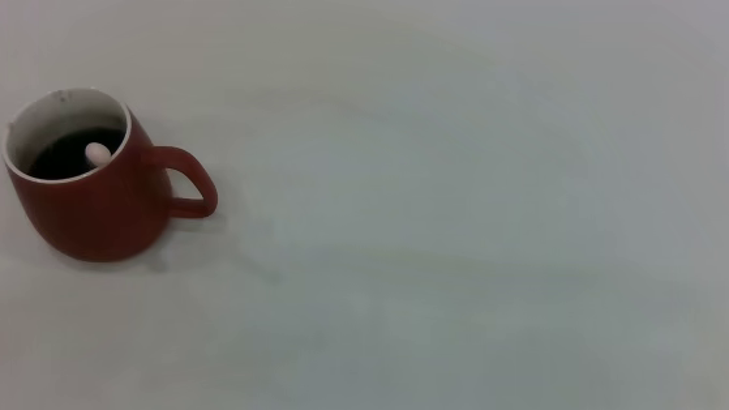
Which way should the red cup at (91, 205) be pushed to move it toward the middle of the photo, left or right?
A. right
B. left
A. right
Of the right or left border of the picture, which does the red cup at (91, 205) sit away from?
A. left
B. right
B. right
